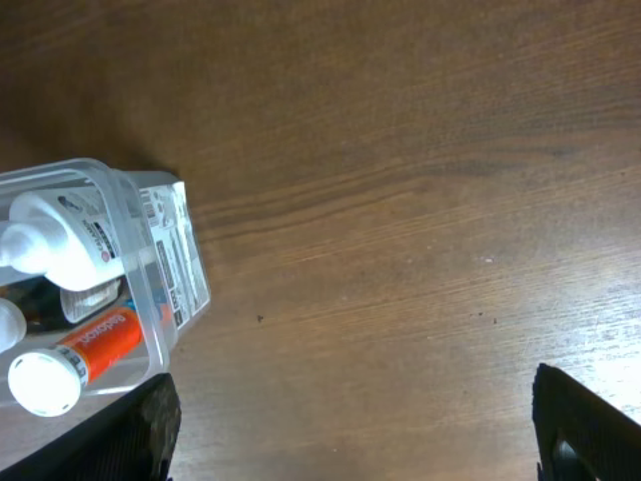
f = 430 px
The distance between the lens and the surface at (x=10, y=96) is 13.3 in.
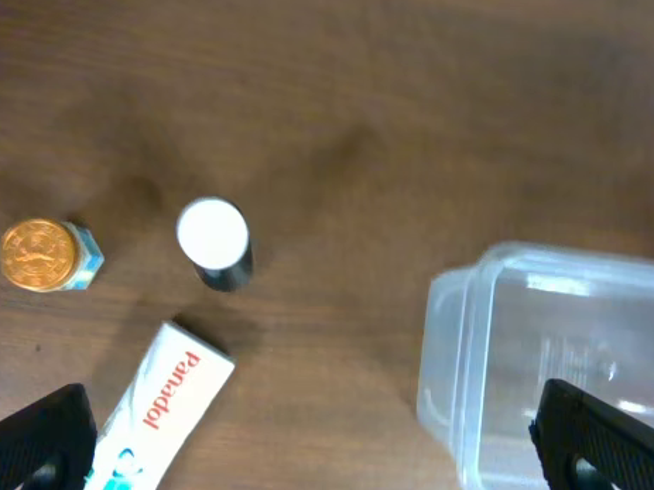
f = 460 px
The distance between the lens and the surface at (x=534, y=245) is 13.6 in.
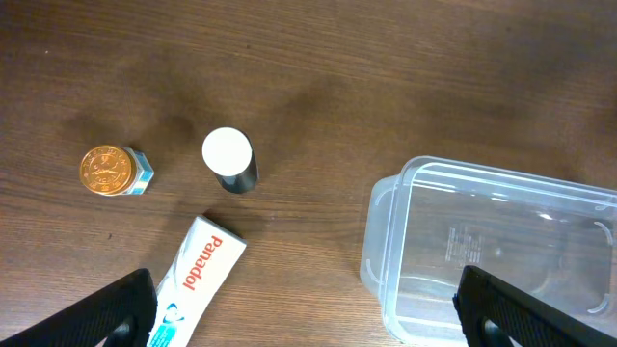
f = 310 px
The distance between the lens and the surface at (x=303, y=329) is 11.9 in.
